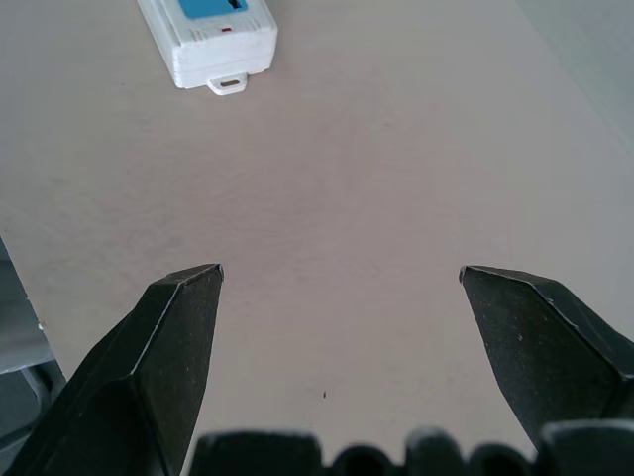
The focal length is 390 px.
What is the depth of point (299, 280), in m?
0.22
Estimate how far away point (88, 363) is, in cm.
6.1
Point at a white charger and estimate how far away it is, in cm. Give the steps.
Pixel: (214, 42)
Opposite edges: (158, 47), (274, 47)
Span in the image = 274 − 158 = 116 px
Physical span ≈ 6.4 cm
Distance from the camera = focal length × physical span ÷ span in the image = 390 × 6.4 ÷ 116 = 21.5 cm
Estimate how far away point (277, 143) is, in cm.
24.2
